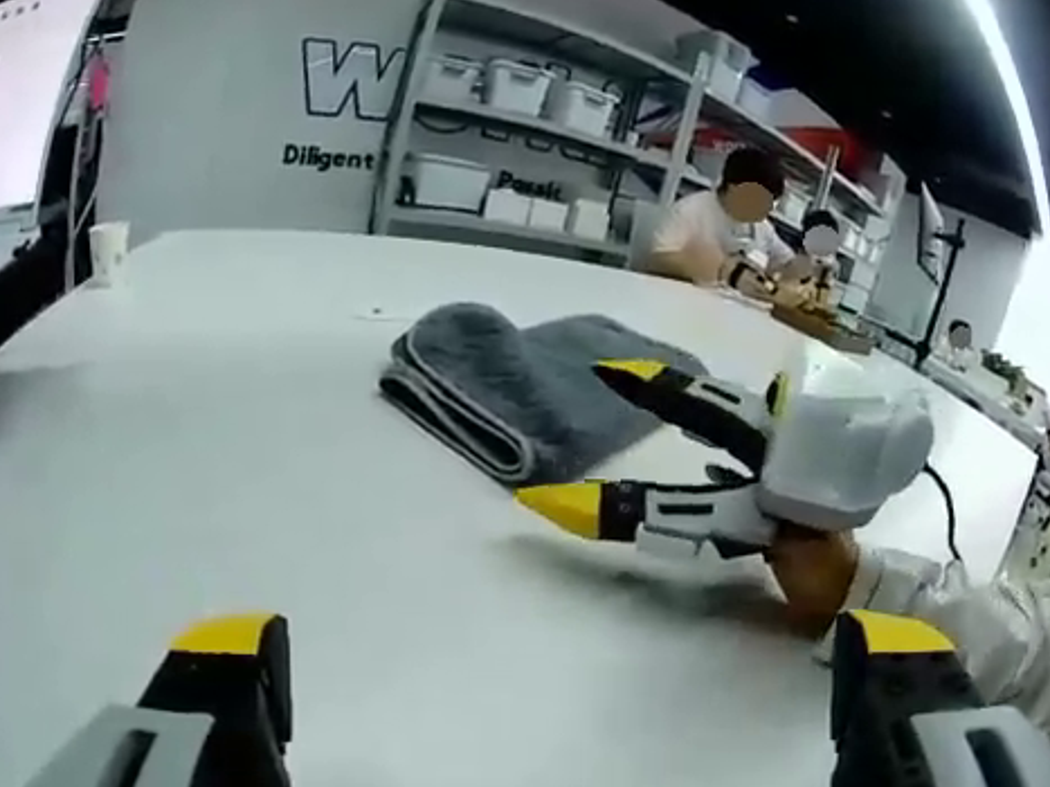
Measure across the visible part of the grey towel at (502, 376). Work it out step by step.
Real size: about 21.3 cm
Endpoints: (405, 332), (638, 437)
Size in the image = sqrt((638 - 405)^2 + (437 - 332)^2) = 256 px
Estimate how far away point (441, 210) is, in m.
2.274
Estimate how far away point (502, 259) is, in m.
1.020
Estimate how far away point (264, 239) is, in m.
0.778
